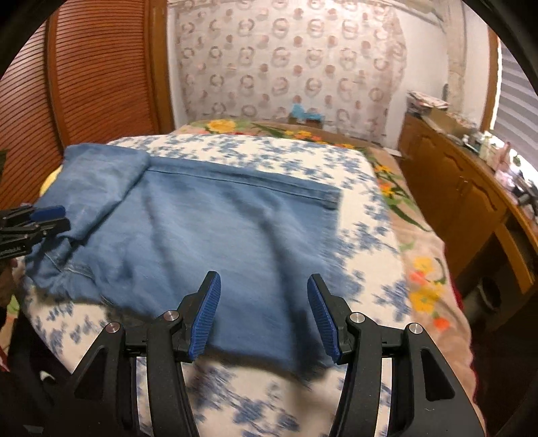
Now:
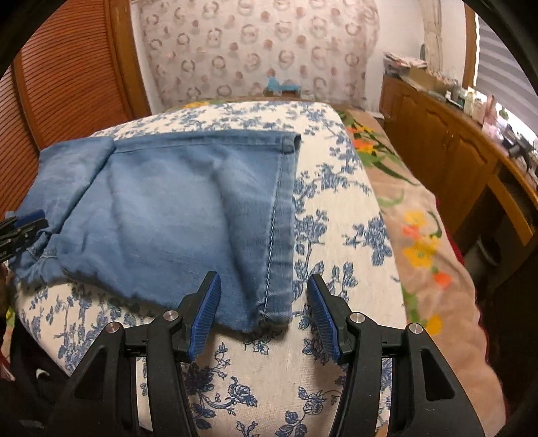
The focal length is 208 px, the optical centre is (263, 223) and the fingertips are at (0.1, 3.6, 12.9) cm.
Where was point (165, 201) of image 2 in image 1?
[214, 242]
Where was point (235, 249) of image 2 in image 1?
[292, 305]
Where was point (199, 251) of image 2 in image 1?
[255, 301]
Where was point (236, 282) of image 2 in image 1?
[286, 331]
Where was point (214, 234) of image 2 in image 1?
[269, 286]
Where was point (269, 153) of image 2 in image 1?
[313, 206]
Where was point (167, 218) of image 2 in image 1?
[218, 261]
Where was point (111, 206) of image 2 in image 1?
[152, 235]
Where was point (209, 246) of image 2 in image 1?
[265, 298]
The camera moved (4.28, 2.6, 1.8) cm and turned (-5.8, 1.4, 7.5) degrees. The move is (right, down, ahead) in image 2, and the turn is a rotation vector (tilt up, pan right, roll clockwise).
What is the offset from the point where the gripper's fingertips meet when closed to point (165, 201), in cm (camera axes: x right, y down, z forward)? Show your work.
Same point in image 1: (214, 242)
Lens distortion: too large to triangulate
Depth by eye: about 17.9 cm
Right of the camera: about -9.2 cm
Down from the camera: about -2.1 cm
Offset = (right, down, depth) - fingertips = (-9.2, -2.1, 17.9) - (0.1, 3.6, 12.9) = (-9.3, -5.7, 5.0) cm
If I closed now, would that point be between the fingertips? no
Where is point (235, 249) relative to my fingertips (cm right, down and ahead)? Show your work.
Same point in image 1: (292, 305)
Lens distortion: small
With the camera's turn undone = (292, 305) rotated by (5.8, -1.4, -7.5) degrees = (295, 277)
Parallax in x = 295 - 235 = 60 px
Pixels from centre = 295 - 263 = 32 px
Depth = (focal length * move right - pixels from centre * move ahead) / parallax = (208 * 4.28 - 32 * 1.8) / 60 = (890.24 - 57.6) / 60 = 832.64 / 60 = 13.9 cm
Right of the camera = (x - centre x) * depth / focal length = (235 - 263) * 13.9 / 208 = -1.9 cm
Down from the camera = (y - centre y) * depth / focal length = (249 - 223) * 13.9 / 208 = 1.7 cm
Offset = (right, down, depth) - fingertips = (-1.9, 1.7, 13.9) - (0.1, 3.6, 12.9) = (-2.0, -1.9, 1.0) cm
If I closed now, would that point be between the fingertips? maybe
